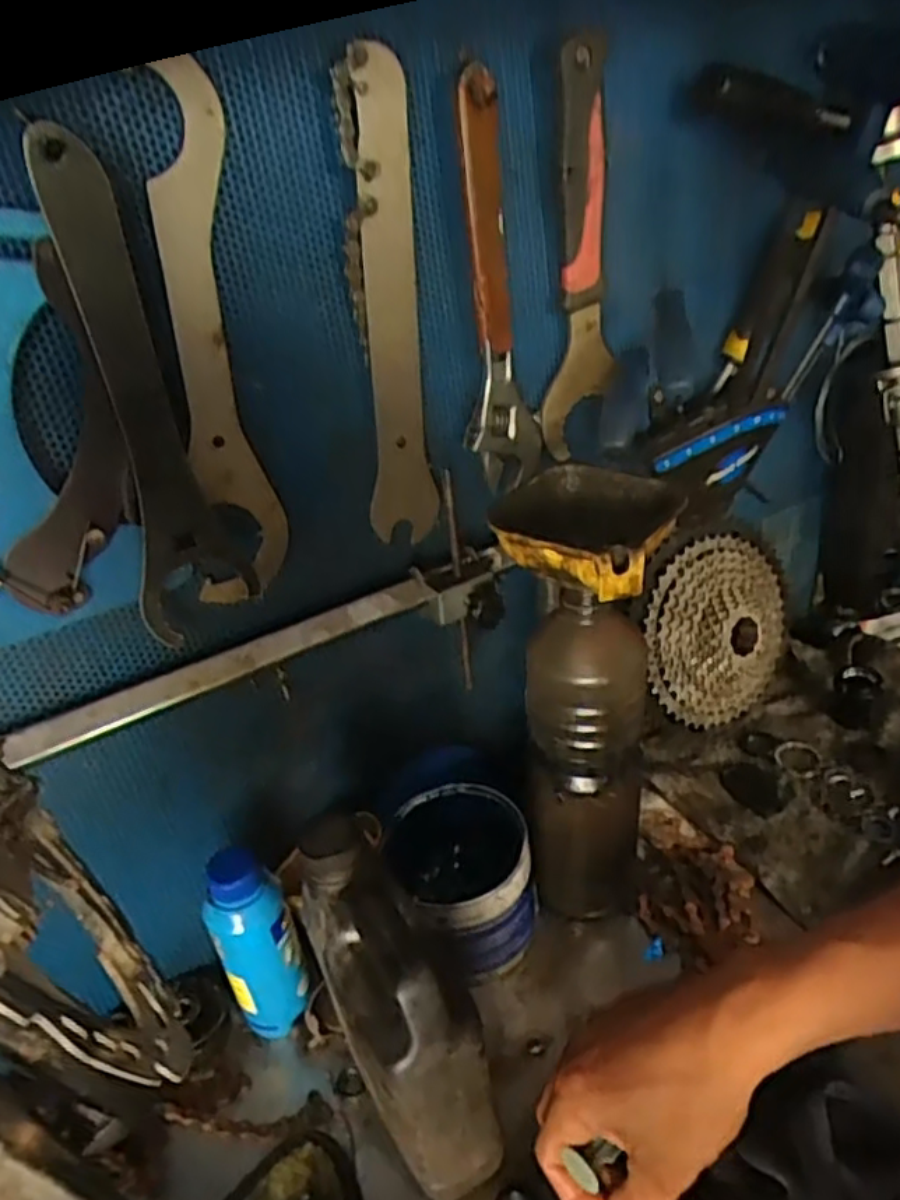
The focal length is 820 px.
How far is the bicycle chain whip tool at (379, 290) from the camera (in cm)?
47.3
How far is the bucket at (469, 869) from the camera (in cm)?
58.7
